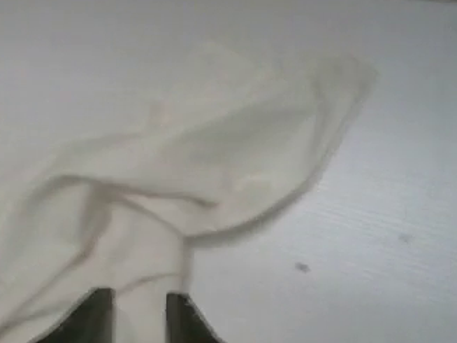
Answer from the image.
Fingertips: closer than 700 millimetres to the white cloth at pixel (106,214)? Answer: yes
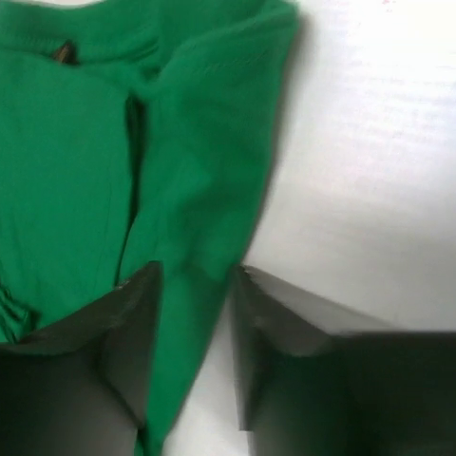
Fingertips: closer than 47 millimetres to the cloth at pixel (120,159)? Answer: no
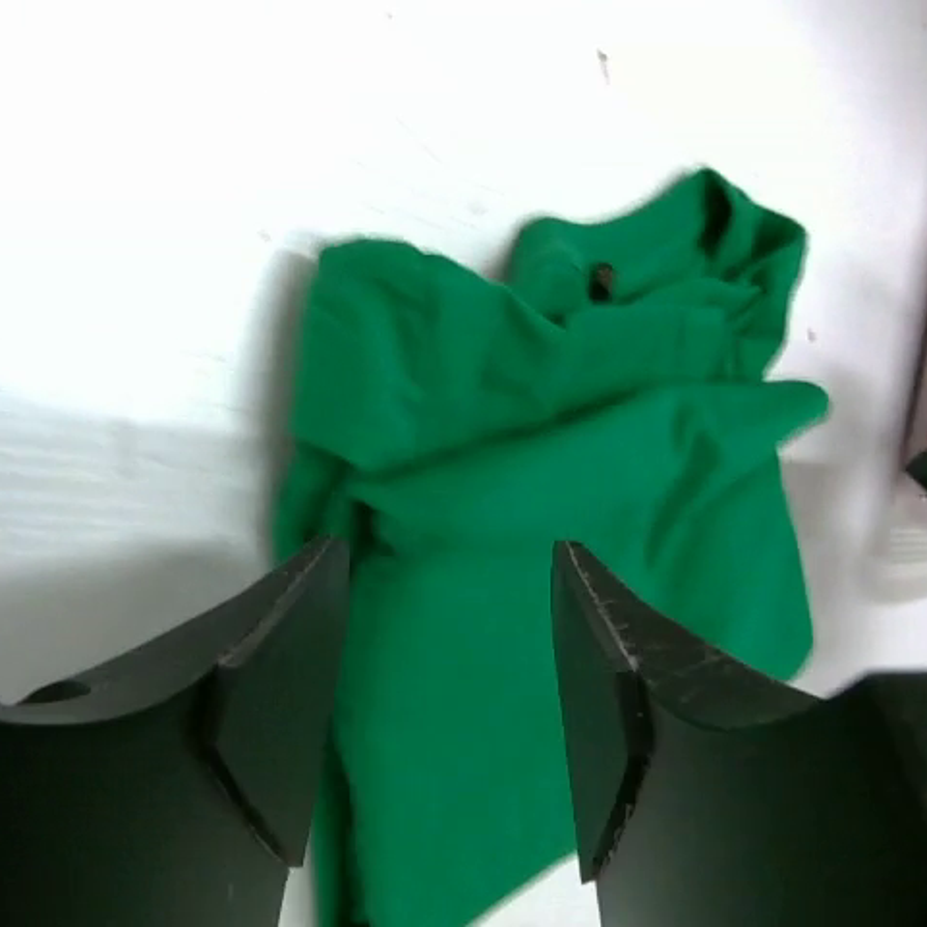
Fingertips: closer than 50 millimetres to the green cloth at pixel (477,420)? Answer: no
